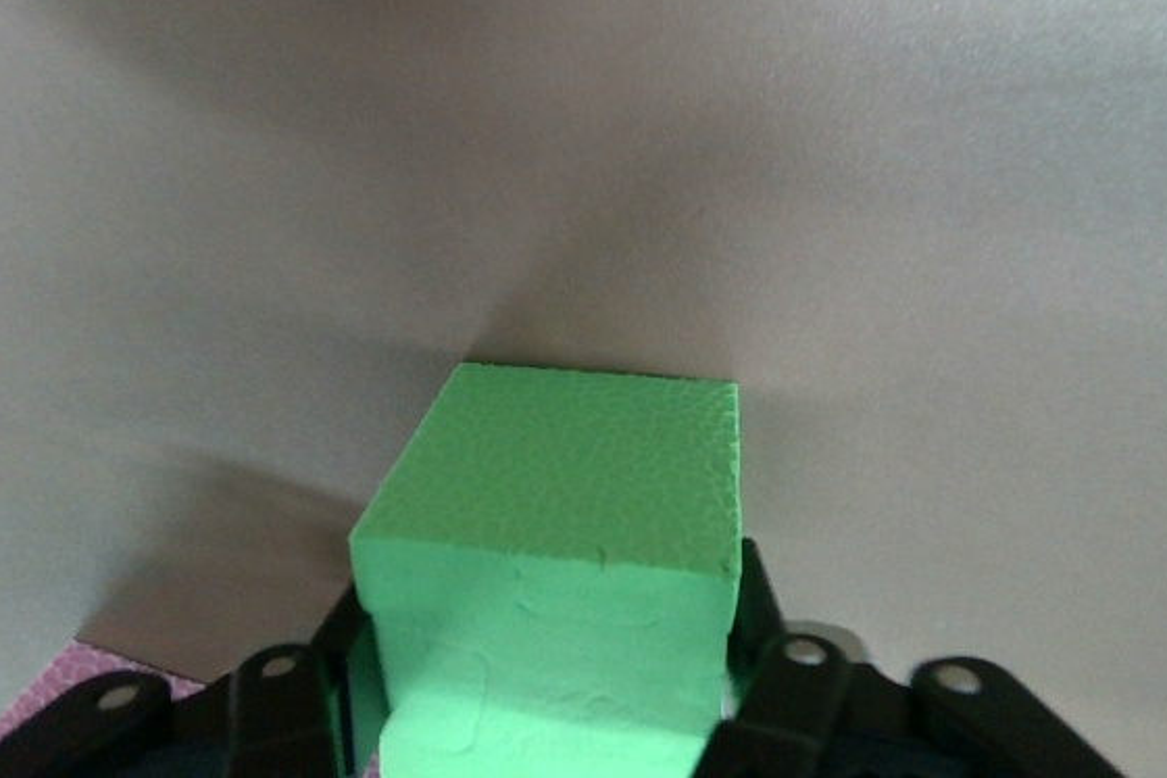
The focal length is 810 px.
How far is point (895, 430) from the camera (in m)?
0.167
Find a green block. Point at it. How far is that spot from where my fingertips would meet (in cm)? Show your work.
Where the fingertips would meet: at (564, 574), depth ≈ 16.4 cm
Green block: at (544, 547), depth ≈ 11.9 cm
Ahead = object depth − fingertip depth = 11.9 − 16.4 = -4.5 cm
Right of the fingertips ≈ 0.0 cm
Down from the fingertips ≈ -2.0 cm
Total distance = √(ahead² + right² + down²) = √((-4.5)² + 0.0² + (-2.0)²) = 4.9 cm
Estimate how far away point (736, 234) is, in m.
0.156
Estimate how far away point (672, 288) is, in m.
0.162
